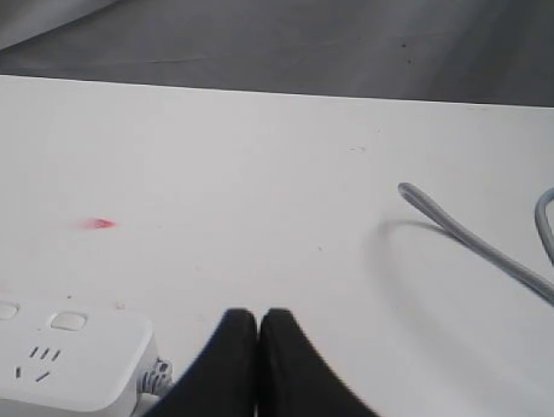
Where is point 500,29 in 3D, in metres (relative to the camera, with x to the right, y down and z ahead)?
(0.424, -0.340, 1.168)

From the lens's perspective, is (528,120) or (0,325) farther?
(528,120)

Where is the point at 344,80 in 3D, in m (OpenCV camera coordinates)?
(0.140, -0.265, 1.247)

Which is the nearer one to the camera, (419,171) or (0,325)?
(0,325)

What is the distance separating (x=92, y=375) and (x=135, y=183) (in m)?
0.249

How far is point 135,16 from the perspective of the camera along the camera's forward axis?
3.925ft

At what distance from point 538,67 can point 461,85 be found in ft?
0.468

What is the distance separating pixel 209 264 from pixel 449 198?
21.8 cm

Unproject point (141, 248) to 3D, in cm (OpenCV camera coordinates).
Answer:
(-10.1, 3.0, 44.1)

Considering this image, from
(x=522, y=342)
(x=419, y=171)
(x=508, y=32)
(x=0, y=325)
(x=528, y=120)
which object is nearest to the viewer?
(x=0, y=325)

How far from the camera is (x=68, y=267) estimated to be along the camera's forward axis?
0.419 meters

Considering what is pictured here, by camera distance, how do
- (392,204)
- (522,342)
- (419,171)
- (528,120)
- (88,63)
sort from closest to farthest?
1. (522,342)
2. (392,204)
3. (419,171)
4. (528,120)
5. (88,63)

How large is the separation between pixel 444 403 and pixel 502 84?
102.1 cm

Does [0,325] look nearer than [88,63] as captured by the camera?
Yes

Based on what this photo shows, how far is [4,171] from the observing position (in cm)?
53.5

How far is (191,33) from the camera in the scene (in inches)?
47.60

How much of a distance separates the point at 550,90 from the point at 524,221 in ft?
2.765

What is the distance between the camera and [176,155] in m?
0.566

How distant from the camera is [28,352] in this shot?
0.311m

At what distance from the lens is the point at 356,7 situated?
1.171 meters

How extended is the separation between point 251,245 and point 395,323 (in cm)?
12.3

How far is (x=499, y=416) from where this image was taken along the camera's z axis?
0.326 m

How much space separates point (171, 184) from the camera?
0.521 m
